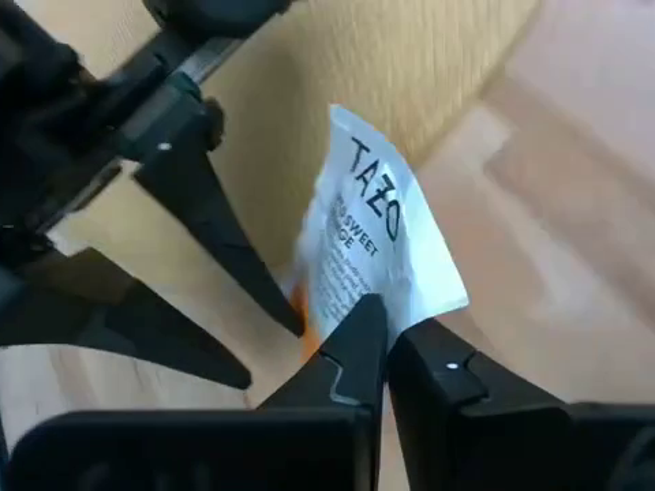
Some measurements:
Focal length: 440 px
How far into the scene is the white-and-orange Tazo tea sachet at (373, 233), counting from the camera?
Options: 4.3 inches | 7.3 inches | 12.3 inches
4.3 inches
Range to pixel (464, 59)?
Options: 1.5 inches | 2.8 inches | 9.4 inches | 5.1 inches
5.1 inches
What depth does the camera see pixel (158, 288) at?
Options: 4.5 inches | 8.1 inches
8.1 inches
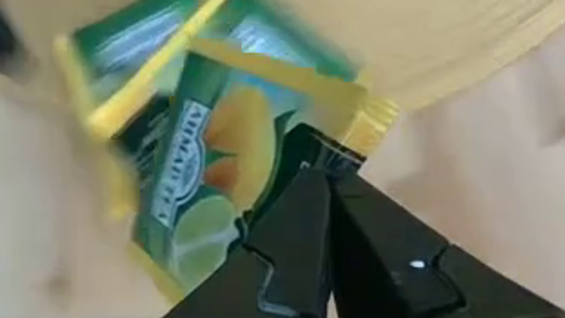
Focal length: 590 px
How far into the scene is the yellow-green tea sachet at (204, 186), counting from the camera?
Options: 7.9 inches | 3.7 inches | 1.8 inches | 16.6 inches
7.9 inches
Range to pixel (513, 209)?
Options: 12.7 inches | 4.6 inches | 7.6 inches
7.6 inches
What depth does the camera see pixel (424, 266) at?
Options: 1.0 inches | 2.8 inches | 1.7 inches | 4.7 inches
2.8 inches
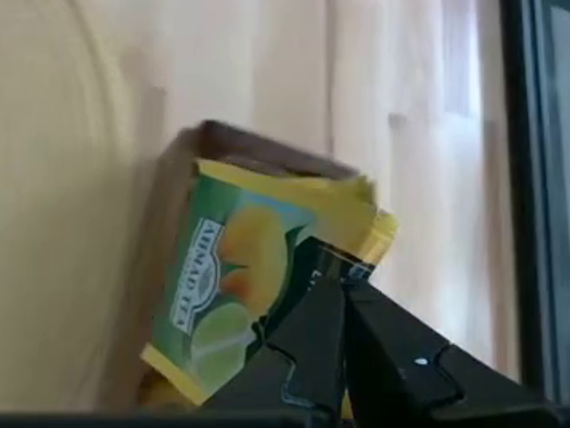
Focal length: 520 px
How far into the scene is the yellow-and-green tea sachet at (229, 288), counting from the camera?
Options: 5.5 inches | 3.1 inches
5.5 inches
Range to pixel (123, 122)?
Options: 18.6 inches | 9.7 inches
9.7 inches
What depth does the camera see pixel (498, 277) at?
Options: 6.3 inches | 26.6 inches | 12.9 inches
12.9 inches
